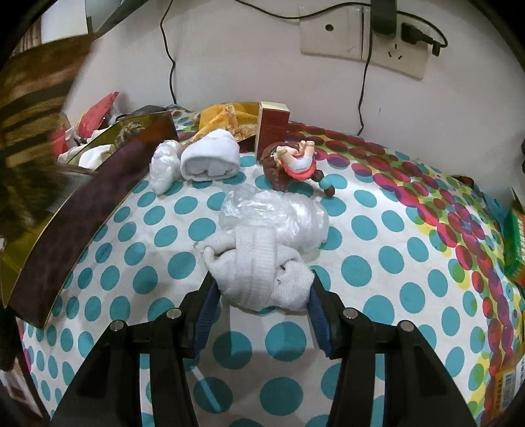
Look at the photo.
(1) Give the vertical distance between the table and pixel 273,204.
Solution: 37 millimetres
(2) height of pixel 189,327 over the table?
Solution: 49 millimetres
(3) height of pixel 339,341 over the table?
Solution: 49 millimetres
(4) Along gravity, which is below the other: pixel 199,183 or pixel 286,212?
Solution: pixel 199,183
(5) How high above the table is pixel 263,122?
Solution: 51 millimetres
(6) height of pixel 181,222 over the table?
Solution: 0 millimetres
